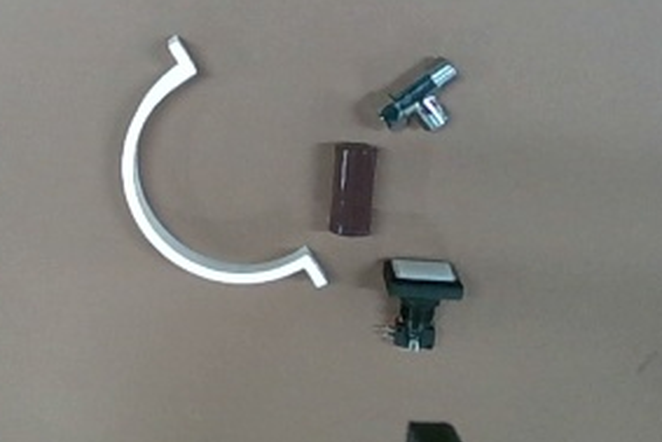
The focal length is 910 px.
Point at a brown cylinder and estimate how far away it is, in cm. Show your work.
Pixel: (354, 185)
Edge pixels: (348, 235), (357, 144)
Span in pixels = sqrt((357 - 348)^2 + (235 - 144)^2) = 91 px
Actual span: about 6.2 cm
Depth = focal length * actual span / span in pixels = 910 * 6.2 / 91 = 62.0 cm
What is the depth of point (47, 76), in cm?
63.4
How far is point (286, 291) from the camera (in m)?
0.654
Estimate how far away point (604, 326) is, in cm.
64.8
